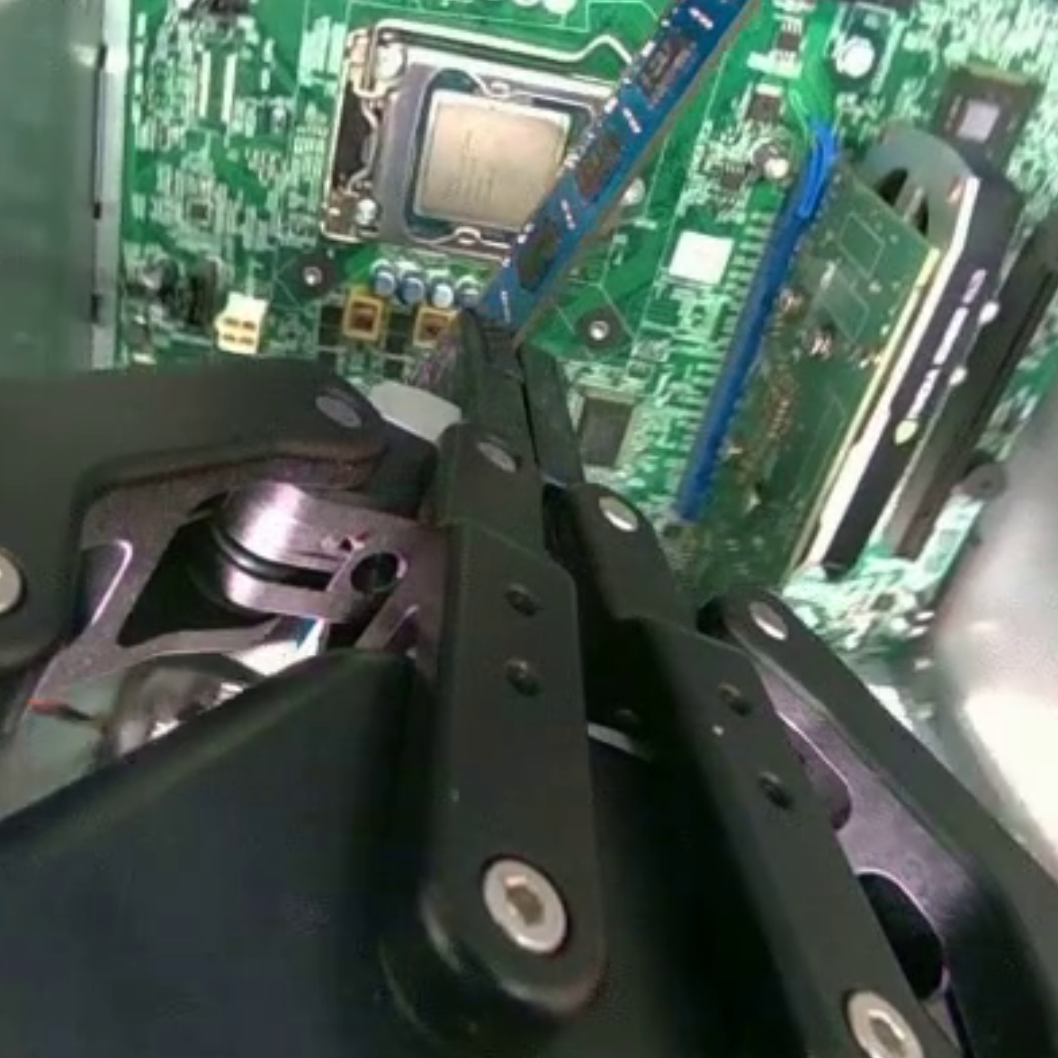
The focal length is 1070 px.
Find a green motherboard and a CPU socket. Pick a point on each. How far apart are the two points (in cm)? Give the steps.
Green motherboard: at (365, 82), depth ≈ 24.5 cm
CPU socket: at (454, 130), depth ≈ 24.8 cm
Offset in the image plane ≈ 2.3 cm
Depth offset = 24.8 - 24.5 = 0.3 cm
Total distance = sqrt(offset in the image plane^2 + depth offset^2) = sqrt(2.3^2 + 0.3^2) = 2.3 cm
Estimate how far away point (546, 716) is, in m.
0.082
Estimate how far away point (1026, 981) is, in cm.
8.5
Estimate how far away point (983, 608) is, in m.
0.297
